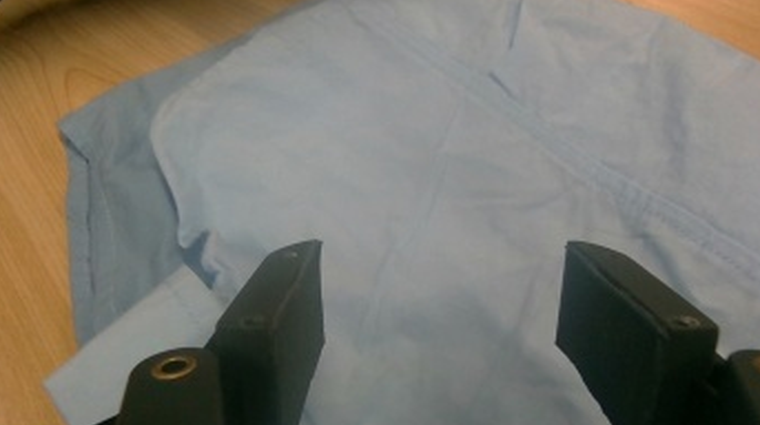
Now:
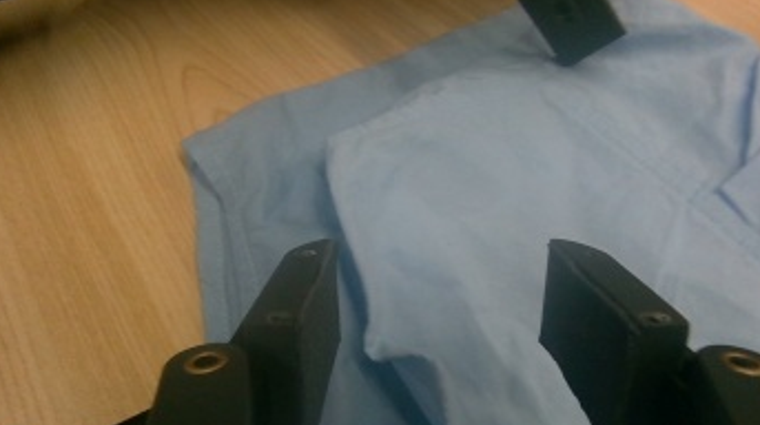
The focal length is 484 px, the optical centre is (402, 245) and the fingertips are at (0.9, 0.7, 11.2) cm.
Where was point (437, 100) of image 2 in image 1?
[246, 49]
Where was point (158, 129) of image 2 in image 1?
[43, 119]
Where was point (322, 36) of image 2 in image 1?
[184, 29]
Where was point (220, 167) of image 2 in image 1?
[84, 135]
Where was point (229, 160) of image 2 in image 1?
[91, 129]
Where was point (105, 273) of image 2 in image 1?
out of view
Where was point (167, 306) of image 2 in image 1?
[42, 241]
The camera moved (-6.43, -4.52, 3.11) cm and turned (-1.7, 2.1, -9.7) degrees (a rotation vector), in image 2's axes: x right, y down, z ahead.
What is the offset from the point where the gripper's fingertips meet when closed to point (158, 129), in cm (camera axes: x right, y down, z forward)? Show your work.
Same point in image 1: (43, 119)
Lens distortion: small
Corrected for the turn = (43, 119) rotated by (1.7, -2.1, 9.7) degrees = (40, 37)
Disparity in x = 40 − 158 = -118 px
Pixels from centre = 40 − 402 = -362 px
Depth = (focal length × move right − pixels from centre × move ahead) / disparity = (484 × (-6.43) − (-362) × 3.11) / (-118) = (-3112.12 − (-1125.82)) / (-118) = -1986.3 / (-118) = 16.8 cm
Right of the camera = (x − centre x) × depth / focal length = (158 − 402) × 16.8 / 484 = -8.5 cm
Down from the camera = (y − centre y) × depth / focal length = (129 − 245) × 16.8 / 484 = -4.0 cm
From the fingertips = (right, down, depth) − fingertips = (-8.5, -4.0, 16.8) − (0.9, 0.7, 11.2) = (-9.4, -4.7, 5.6) cm
Would closing now pinch that exact spot? no
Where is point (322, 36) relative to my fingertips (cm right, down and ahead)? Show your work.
Same point in image 1: (184, 29)
Lens distortion: small
Corrected for the turn = (184, 29) rotated by (1.7, -2.1, 9.7) degrees = (201, -29)
Disparity in x = 201 − 322 = -121 px
Pixels from centre = 201 − 402 = -201 px
Depth = (focal length × move right − pixels from centre × move ahead) / disparity = (484 × (-6.43) − (-201) × 3.11) / (-121) = (-3112.12 − (-625.11)) / (-121) = -2487.01 / (-121) = 20.6 cm
Right of the camera = (x − centre x) × depth / focal length = (322 − 402) × 20.6 / 484 = -3.4 cm
Down from the camera = (y − centre y) × depth / focal length = (36 − 245) × 20.6 / 484 = -8.9 cm
From the fingertips = (right, down, depth) − fingertips = (-3.4, -8.9, 20.6) − (0.9, 0.7, 11.2) = (-4.3, -9.6, 9.4) cm
Would closing now pinch that exact spot? no
